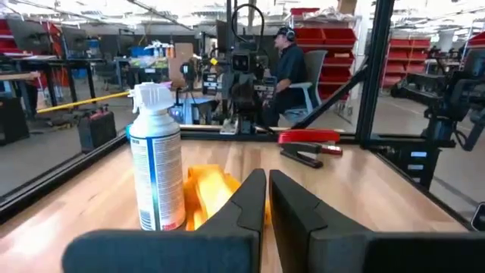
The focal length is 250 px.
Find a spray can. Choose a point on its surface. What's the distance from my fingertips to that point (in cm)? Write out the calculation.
Where the fingertips would meet: at (266, 181), depth: about 11.0 cm
Spray can: at (154, 129), depth: about 31.2 cm
Forward = object depth - fingertip depth = 31.2 - 11.0 = 20.2 cm
Right of the fingertips: about -12.4 cm
Down from the fingertips: about -3.1 cm
Total distance = sqrt(forward^2 + right^2 + down^2) = sqrt(20.2^2 + (-12.4)^2 + (-3.1)^2) = 23.9 cm
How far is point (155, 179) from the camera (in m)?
0.326
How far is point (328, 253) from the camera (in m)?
0.047
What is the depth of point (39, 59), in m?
3.214
